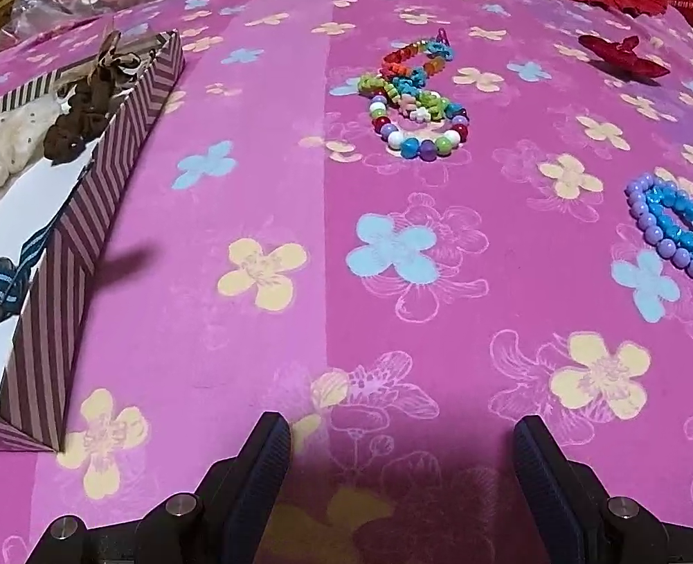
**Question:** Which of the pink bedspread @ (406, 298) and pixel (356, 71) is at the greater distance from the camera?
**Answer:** pixel (356, 71)

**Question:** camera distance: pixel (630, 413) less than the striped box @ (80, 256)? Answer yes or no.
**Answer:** yes

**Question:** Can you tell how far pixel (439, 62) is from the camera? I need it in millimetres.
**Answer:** 281 mm

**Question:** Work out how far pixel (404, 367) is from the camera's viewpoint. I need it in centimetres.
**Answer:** 13.9 cm

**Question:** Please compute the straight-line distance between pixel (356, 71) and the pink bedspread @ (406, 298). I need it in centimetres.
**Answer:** 20.6 cm

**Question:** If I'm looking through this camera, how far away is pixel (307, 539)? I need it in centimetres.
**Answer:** 10.6 cm

